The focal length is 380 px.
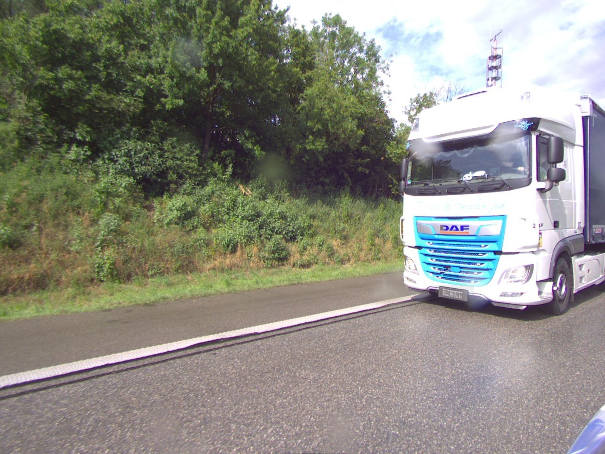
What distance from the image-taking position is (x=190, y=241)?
11.9 meters

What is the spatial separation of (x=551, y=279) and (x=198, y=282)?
7.25m

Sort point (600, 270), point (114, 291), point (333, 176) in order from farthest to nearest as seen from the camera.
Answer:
point (333, 176) → point (114, 291) → point (600, 270)

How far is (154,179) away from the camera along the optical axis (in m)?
14.6

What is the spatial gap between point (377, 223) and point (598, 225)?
11.0 m

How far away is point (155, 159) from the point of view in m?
13.8

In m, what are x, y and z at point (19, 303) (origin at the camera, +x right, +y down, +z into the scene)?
(-5.94, 1.55, 8.06)

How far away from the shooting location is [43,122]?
12.8m

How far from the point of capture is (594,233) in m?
7.45

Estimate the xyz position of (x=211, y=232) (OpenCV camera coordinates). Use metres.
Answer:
(-3.16, 0.19, 13.10)

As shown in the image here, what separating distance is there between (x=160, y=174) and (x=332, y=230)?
23.8 feet

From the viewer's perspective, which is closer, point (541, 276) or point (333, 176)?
point (541, 276)

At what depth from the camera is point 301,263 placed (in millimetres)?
13644

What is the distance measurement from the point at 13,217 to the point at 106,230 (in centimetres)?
228

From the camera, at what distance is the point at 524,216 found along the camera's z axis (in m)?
5.72

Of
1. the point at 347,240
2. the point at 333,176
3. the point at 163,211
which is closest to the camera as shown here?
the point at 163,211

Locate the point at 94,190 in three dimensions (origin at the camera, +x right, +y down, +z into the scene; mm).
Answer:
(-6516, -1111, 11898)

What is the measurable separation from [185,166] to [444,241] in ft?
35.6

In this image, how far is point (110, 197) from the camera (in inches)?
483

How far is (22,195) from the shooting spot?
10.5 meters

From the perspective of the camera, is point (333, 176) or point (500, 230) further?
point (333, 176)

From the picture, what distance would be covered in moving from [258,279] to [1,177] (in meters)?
7.82

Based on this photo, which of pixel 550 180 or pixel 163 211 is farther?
pixel 163 211
